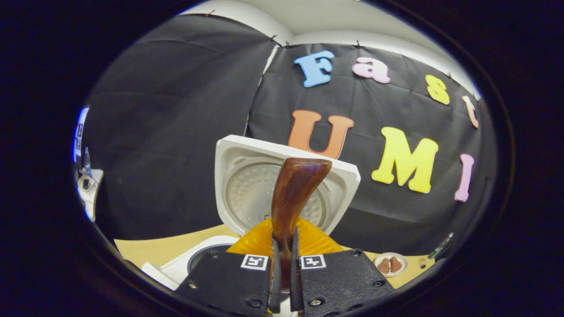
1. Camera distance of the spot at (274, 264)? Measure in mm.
approx. 62 mm
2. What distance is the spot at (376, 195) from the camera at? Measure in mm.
approx. 510 mm
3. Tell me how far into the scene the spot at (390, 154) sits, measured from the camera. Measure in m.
approx. 0.504 m
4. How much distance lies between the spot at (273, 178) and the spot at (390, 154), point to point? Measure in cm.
approx. 60.8 cm
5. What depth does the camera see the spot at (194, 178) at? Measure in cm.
approx. 61.5 cm
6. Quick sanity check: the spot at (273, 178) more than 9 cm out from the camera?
yes
